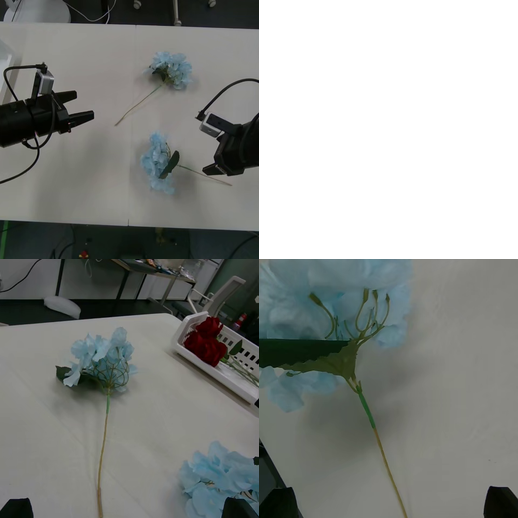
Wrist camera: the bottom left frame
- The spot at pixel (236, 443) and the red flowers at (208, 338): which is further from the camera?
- The red flowers at (208, 338).
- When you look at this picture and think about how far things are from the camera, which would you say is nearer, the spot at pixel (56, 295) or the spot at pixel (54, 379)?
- The spot at pixel (54, 379).
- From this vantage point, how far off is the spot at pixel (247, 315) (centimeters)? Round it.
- Around 494 centimeters.
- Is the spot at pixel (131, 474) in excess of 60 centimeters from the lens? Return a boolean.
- False
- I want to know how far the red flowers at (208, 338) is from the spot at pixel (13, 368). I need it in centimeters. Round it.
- Around 59 centimeters.
